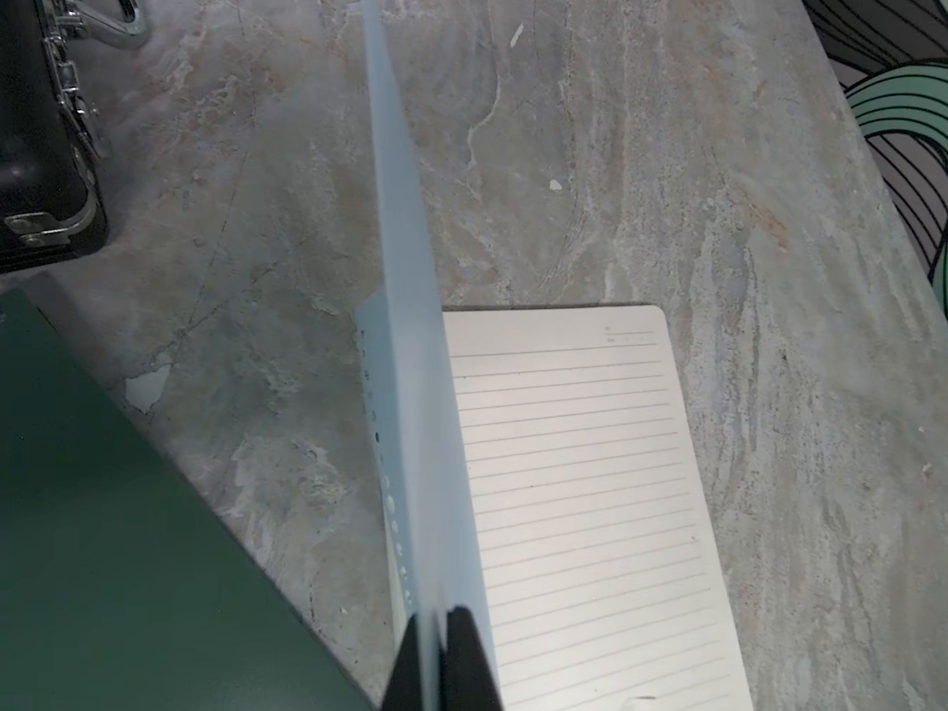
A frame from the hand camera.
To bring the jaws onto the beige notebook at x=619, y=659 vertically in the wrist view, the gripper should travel 14.9 cm down.
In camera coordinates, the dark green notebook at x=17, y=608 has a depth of 17.8 cm.
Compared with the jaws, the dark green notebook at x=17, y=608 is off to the left.
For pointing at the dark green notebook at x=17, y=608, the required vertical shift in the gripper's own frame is down.
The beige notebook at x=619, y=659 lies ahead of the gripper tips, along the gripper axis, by 8.7 cm.
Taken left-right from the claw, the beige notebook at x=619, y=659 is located 8.8 cm to the right.
